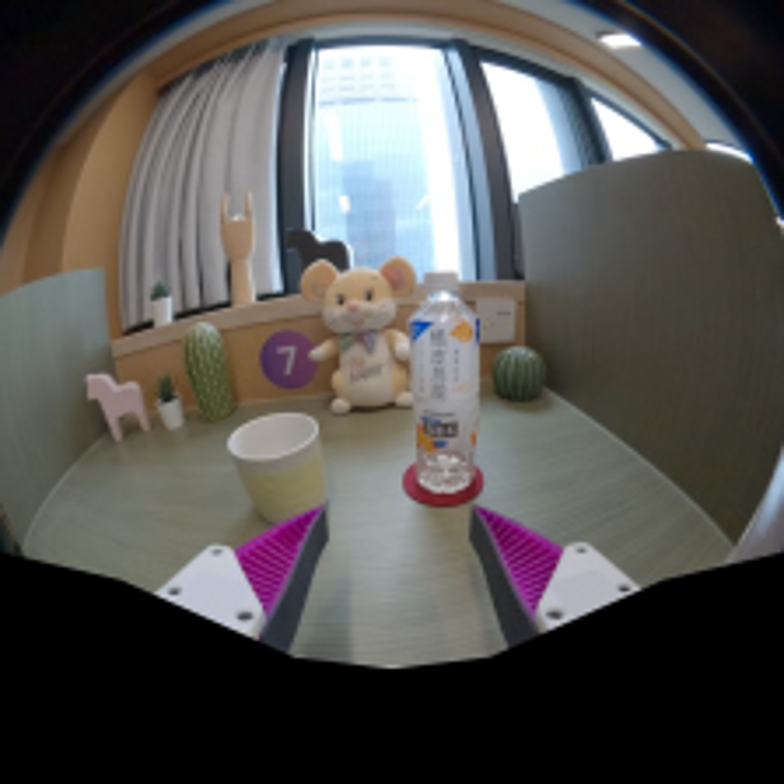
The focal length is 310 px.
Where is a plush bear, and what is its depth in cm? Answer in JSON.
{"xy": [358, 302], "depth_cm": 45.6}
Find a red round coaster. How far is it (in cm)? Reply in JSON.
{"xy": [411, 481], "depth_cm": 33.0}
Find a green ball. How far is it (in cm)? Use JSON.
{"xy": [519, 372], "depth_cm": 49.6}
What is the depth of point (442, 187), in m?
1.056
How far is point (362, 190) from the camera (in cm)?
100.7
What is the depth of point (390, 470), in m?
0.358
